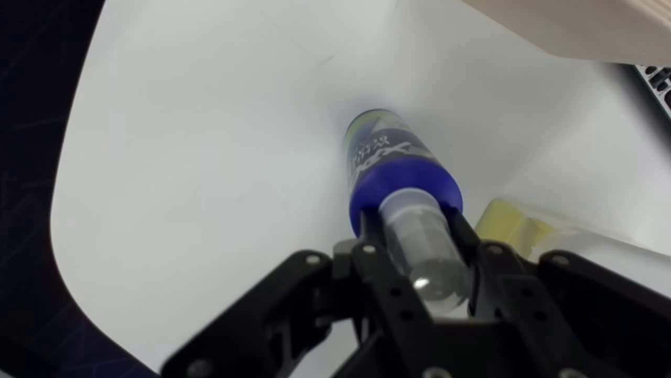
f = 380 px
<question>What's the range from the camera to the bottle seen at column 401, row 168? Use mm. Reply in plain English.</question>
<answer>It's about 171 millimetres away.</answer>
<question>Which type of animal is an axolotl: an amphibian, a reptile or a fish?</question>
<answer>An axolotl is an amphibian.</answer>
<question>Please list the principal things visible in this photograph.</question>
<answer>Black gripper, cylindrical container, white surface, yellowish object, beige object</answer>
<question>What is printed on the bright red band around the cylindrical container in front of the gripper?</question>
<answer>The band around the container is blue rather than red, and no printing is visible on it.</answer>
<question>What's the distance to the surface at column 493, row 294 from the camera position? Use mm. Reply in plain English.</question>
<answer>Maybe 104 millimetres.</answer>
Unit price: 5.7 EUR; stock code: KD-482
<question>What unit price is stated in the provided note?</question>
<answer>The stated unit price is 5.7 EUR.</answer>
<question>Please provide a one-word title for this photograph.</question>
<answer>Gripping</answer>
